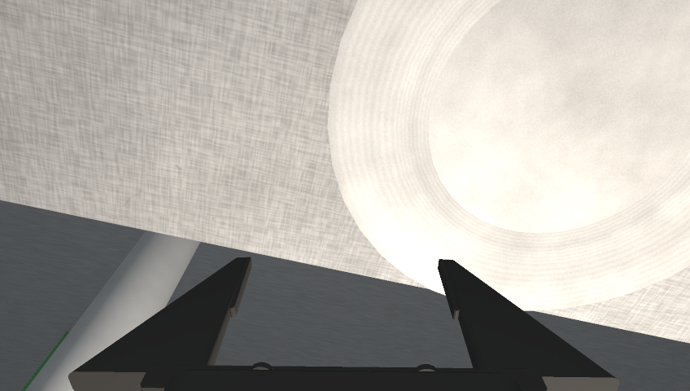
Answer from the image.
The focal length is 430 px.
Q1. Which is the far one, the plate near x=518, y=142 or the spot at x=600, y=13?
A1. The plate near x=518, y=142 lies farther out.

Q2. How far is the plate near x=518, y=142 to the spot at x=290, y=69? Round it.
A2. Best guess: 5 inches.

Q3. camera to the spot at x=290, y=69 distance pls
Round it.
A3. About 9 inches.

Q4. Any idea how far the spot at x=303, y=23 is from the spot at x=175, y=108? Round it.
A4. My estimate is 3 inches.

